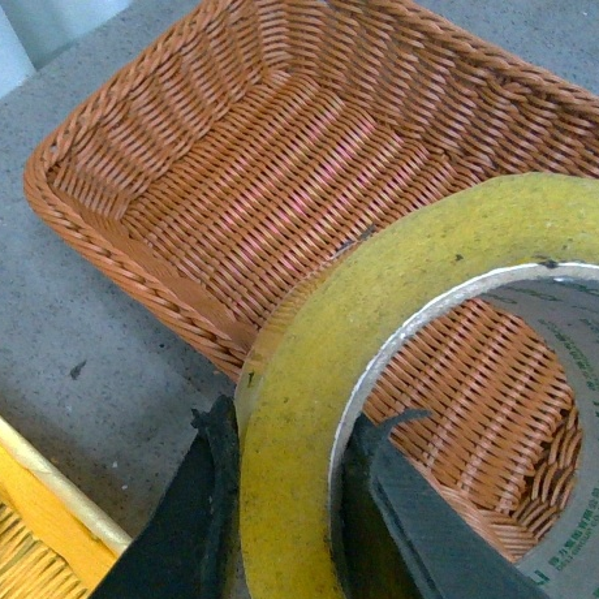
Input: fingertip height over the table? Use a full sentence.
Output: To bring its tips level with the table, the hand must descend 18.1 centimeters.
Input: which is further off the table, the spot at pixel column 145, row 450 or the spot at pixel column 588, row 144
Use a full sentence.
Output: Of the spot at pixel column 145, row 450 and the spot at pixel column 588, row 144, the spot at pixel column 588, row 144 is higher.
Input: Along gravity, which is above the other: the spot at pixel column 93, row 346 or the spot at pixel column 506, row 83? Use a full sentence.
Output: The one that's higher is the spot at pixel column 506, row 83.
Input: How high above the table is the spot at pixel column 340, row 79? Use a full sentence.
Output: The spot at pixel column 340, row 79 is 1.8 centimeters above the table.
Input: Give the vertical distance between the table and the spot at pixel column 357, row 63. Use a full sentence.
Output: Relative to the table, the height of the spot at pixel column 357, row 63 is 3.0 centimeters.
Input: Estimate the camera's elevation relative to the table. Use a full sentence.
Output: The camera is 28.3 centimeters above the table.
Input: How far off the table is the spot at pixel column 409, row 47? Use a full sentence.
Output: Measured up from the table, the spot at pixel column 409, row 47 is at 5.0 centimeters.
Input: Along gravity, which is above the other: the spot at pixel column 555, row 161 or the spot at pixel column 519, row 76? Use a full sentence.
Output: Of the spot at pixel column 555, row 161 and the spot at pixel column 519, row 76, the spot at pixel column 519, row 76 is higher.
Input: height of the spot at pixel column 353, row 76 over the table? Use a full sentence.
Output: Measured up from the table, the spot at pixel column 353, row 76 is at 2.2 centimeters.
